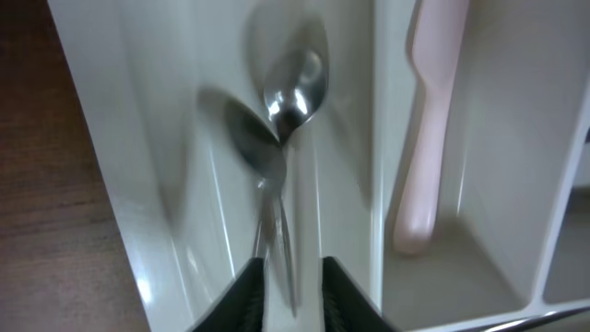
The side of the gripper that the utensil near (443, 14) is on is the right.
Aligning the fingers with the utensil near (443, 14), as seen in the wrist camera, takes a vertical move of 75 mm up.
